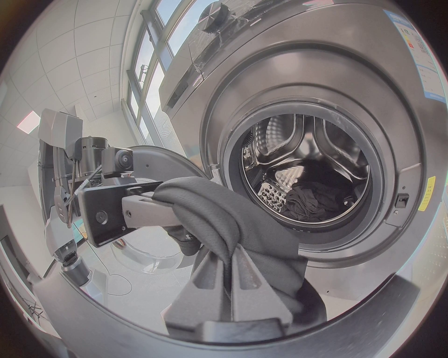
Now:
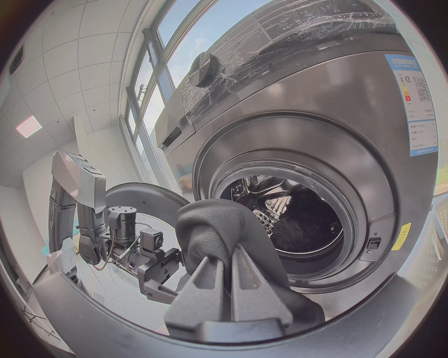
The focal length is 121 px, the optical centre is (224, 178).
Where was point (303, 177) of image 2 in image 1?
[328, 111]
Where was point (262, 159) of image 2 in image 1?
[280, 97]
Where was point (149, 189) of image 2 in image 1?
[153, 151]
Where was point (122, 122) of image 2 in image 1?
[124, 107]
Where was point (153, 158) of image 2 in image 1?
[158, 139]
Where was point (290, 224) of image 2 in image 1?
[304, 192]
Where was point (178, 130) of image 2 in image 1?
[184, 83]
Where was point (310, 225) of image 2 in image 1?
[324, 195]
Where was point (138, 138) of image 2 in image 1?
[142, 121]
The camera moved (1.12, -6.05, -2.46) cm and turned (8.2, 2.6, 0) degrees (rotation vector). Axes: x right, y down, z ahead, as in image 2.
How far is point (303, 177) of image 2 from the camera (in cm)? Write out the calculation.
Match in image 1: (328, 111)
Lens distortion: too large to triangulate
Depth ≈ 14.5 cm
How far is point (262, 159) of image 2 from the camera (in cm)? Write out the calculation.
Match in image 1: (280, 97)
Lens distortion: too large to triangulate
Depth ≈ 17.9 cm
